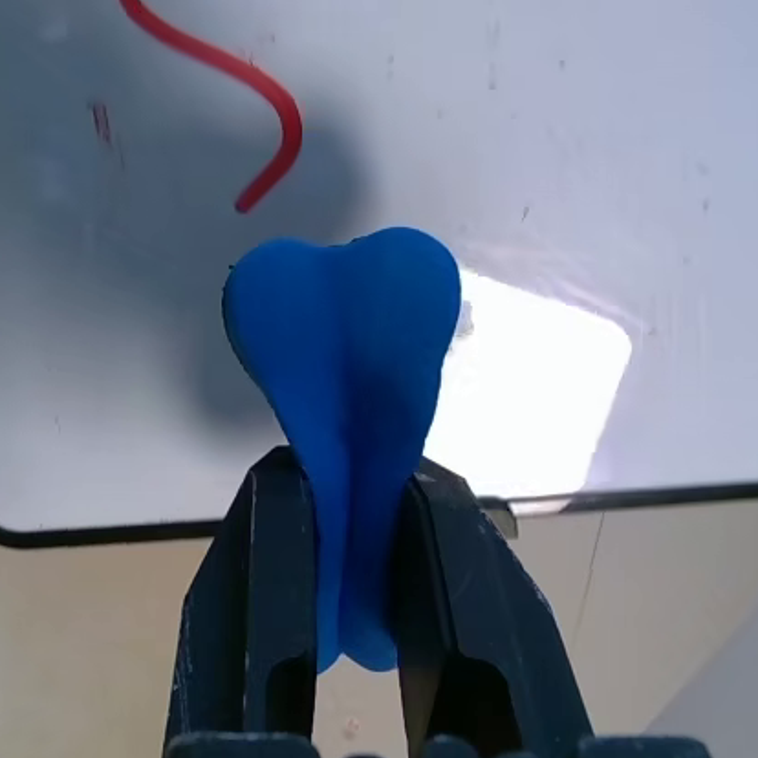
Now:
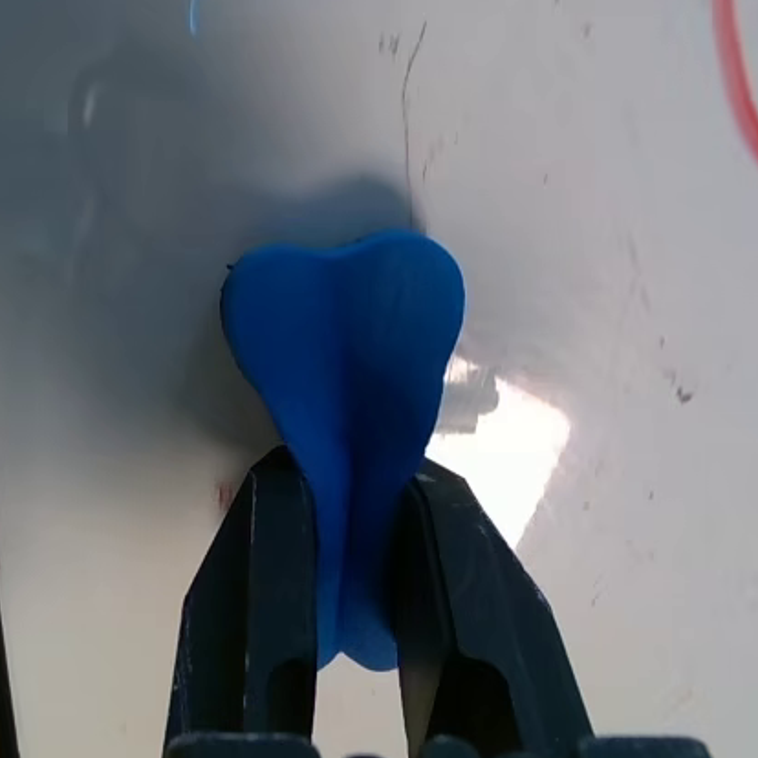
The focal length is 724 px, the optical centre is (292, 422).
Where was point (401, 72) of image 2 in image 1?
out of view
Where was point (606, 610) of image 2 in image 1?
[541, 231]
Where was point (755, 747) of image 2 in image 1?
[740, 400]
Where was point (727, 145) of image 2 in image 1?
out of view
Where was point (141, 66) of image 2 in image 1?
out of view
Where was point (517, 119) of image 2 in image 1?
out of view
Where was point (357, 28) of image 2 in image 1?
out of view
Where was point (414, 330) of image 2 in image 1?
on the gripper
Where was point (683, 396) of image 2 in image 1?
out of view
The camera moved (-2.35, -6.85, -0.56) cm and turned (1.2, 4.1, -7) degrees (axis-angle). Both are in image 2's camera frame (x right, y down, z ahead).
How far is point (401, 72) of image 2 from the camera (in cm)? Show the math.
In image 1: out of view, so can't triangulate
Estimated depth ≈ 10.9 cm
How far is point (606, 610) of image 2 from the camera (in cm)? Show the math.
In image 1: (541, 231)
Lens distortion: small
Without the rotation = (541, 231) rotated by (-1.2, -4.1, 7) degrees = (503, 279)
Parallax in y = 279 - 610 = -331 px
Pixels from centre = 279 - 422 = -143 px
Depth = (focal length * move down - pixels from centre * move ahead) / parallax = (724 * (-6.85) - (-143) * (-0.56)) / (-331) = (-4959.4 - 80.08) / (-331) = -5039.48 / (-331) = 15.2 cm
